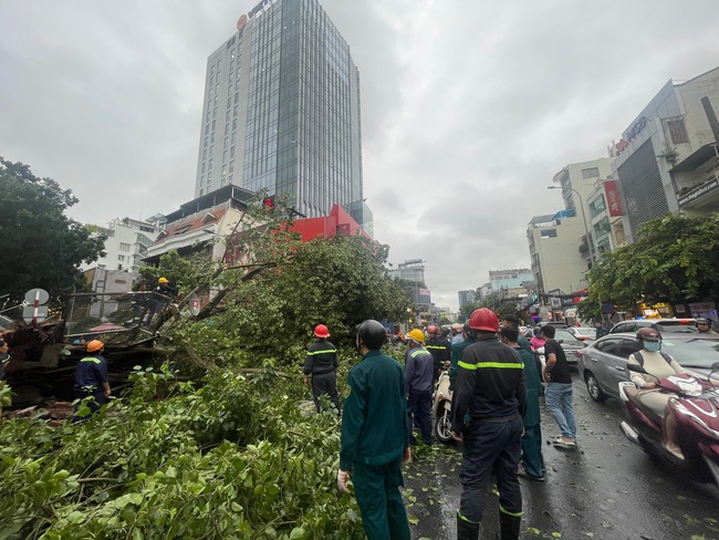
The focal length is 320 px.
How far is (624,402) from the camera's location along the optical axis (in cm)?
427

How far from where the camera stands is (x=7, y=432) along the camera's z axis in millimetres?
2889

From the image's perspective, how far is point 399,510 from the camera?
2.41 meters

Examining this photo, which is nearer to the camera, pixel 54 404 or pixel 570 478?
pixel 570 478

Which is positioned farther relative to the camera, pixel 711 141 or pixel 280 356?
pixel 711 141

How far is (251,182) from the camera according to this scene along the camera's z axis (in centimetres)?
5062

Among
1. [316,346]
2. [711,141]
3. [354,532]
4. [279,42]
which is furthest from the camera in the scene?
[279,42]

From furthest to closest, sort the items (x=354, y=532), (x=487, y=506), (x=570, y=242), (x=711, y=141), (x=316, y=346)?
(x=570, y=242), (x=711, y=141), (x=316, y=346), (x=487, y=506), (x=354, y=532)

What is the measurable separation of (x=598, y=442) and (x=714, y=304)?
1354 cm

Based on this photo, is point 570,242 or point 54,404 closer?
point 54,404

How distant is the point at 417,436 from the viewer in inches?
197

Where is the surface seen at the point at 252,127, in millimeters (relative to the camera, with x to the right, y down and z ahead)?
(-17778, -23673, 54062)

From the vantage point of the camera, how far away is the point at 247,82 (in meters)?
58.7

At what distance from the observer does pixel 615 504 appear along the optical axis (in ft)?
10.7

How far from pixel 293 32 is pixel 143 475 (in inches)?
2617

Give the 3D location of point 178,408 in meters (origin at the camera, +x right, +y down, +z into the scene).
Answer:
(-1.99, 1.53, 3.57)

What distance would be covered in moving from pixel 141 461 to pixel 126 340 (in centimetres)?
602

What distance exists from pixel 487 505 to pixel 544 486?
851 mm

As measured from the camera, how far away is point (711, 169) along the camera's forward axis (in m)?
19.0

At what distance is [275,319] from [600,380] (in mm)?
8302

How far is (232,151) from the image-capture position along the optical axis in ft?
184

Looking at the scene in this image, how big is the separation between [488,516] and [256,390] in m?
2.80

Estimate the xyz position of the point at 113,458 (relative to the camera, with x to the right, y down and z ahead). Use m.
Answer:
(-2.15, 1.65, 2.83)
